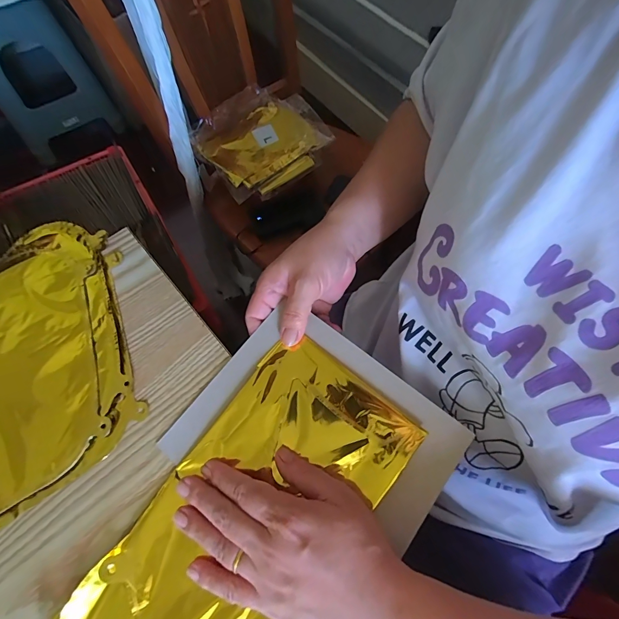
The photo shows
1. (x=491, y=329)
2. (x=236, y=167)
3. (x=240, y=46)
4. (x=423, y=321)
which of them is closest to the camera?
(x=491, y=329)

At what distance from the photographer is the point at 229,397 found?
0.289 meters

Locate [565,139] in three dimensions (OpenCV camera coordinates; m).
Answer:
(0.122, -0.081, 0.167)

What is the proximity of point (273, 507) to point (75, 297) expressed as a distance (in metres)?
0.262

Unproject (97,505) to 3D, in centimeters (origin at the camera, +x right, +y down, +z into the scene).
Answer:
(-16.1, 14.9, 26.6)

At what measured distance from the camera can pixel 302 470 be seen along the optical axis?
0.833ft

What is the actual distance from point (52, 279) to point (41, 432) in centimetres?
14.2

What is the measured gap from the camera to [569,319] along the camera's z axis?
6.98 inches

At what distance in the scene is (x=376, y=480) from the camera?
0.850ft

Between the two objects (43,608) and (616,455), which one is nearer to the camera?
(616,455)

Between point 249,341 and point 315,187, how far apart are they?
1.845 feet

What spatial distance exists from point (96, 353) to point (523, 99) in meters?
0.355

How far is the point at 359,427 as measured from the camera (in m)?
0.275

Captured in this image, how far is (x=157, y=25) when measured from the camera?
588mm

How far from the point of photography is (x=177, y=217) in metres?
1.629

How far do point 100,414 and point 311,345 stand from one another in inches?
7.24

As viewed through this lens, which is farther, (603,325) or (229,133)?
(229,133)

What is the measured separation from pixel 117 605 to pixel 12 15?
161.7cm

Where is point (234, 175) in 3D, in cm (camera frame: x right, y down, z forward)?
(-15.3, -27.2, 71.1)

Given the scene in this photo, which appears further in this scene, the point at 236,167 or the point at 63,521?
the point at 236,167

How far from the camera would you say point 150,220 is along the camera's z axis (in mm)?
688

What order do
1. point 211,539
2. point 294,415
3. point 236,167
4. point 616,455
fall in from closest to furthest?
point 616,455 < point 211,539 < point 294,415 < point 236,167

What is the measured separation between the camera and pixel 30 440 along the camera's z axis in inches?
11.08
